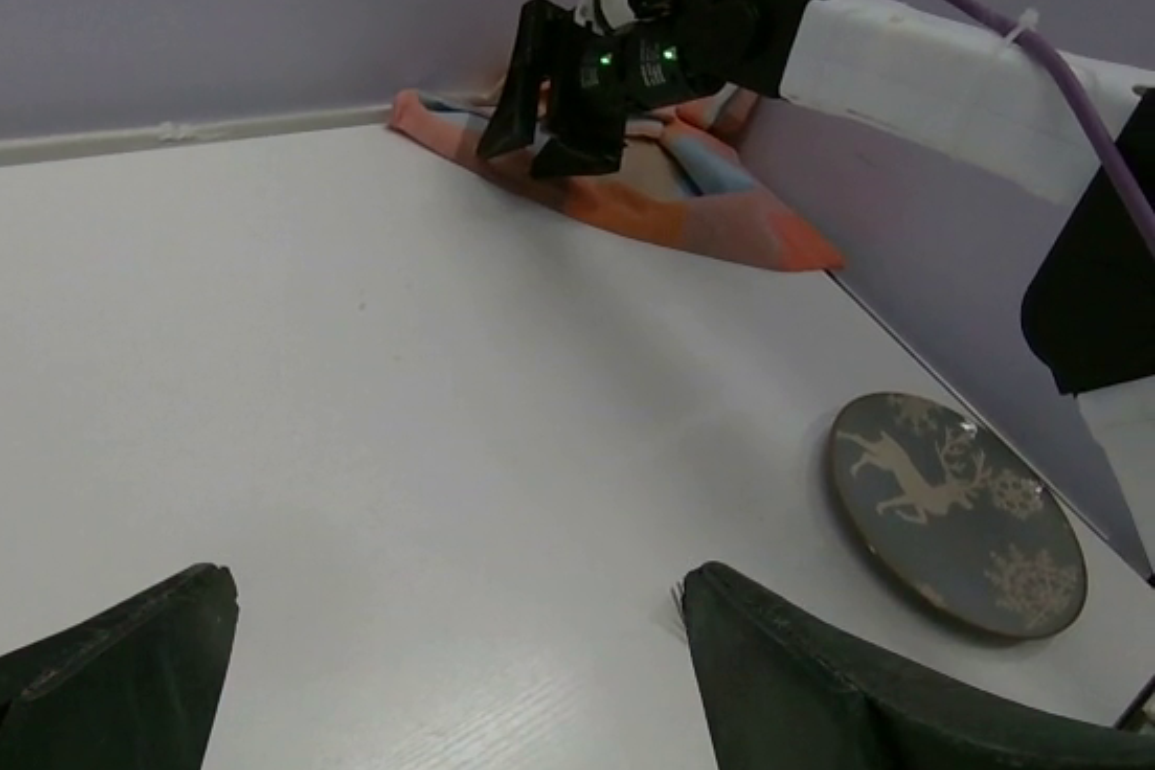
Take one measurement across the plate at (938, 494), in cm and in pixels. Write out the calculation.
True span ≈ 21.0 cm
Edges: (846, 406), (1066, 627)
Apparent span = √((1066 − 846)² + (627 − 406)²) = 312 px
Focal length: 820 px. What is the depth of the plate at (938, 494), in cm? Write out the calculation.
Depth = focal length × true span / apparent span = 820 × 21.0 / 312 = 55.2 cm
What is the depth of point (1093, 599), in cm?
60.3
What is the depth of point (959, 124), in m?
0.403
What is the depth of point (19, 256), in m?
0.496
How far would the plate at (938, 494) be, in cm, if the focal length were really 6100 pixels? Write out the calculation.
Depth = focal length × true span / apparent span = 6100 × 21.0 / 312 = 410.6 cm
